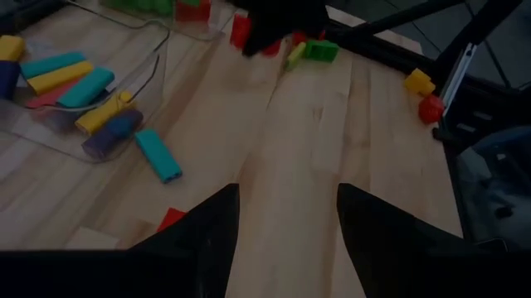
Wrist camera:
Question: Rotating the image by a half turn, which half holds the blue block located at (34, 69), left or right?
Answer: right

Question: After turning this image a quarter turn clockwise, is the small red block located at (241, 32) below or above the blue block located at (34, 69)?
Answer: below

